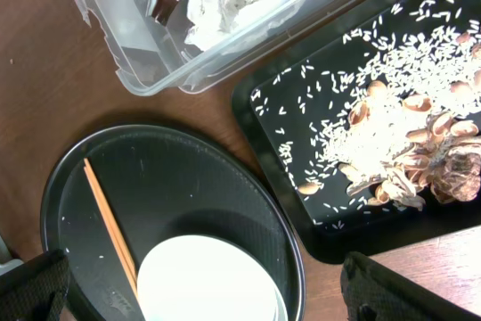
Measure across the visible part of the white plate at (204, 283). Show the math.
Physical span ≈ 16.5 cm
Opposite edges: (138, 278), (271, 278)
Span in pixels = 271 - 138 = 133 px
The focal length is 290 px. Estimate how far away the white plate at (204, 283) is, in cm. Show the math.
Distance = focal length * physical span / span in pixels = 290 * 16.5 / 133 = 36.0 cm
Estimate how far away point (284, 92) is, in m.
0.276
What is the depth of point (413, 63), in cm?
23.6
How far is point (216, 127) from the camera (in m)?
0.310
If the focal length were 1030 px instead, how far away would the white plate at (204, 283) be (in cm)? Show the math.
Distance = focal length * physical span / span in pixels = 1030 * 16.5 / 133 = 127.8 cm
